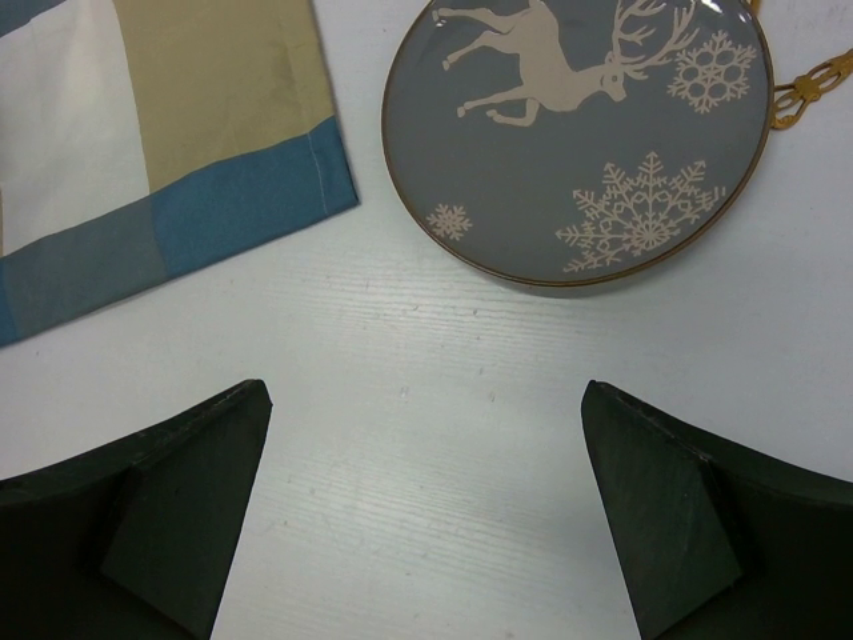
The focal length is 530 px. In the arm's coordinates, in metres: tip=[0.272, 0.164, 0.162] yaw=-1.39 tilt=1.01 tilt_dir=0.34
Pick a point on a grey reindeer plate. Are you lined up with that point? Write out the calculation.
Grey reindeer plate: pixel (569, 139)
Where the gripper would land if lowered vertically: (494, 389)
Gap right in the picture ≈ 0.048 m
Gap up in the picture ≈ 0.144 m
Picture right, in the arm's axes = (cos(yaw), sin(yaw)) = (cos(-1.39), sin(-1.39)) = (0.180, -0.984)
Picture up, in the arm's axes = (-sin(yaw), cos(yaw)) = (0.984, 0.180)
Move = gap right × picture right + gap up × picture up = 0.048 × (0.180, -0.984) + 0.144 × (0.984, 0.180) = (0.150, -0.021) m
Goal = tip + move = (0.272, 0.164) + (0.150, -0.021) = (0.422, 0.143) m
Length of the move = √(0.150² + (-0.021)²) = 0.151 m
Lined up (within 0.02 m)? 0.151 ≥ 0.02, so no
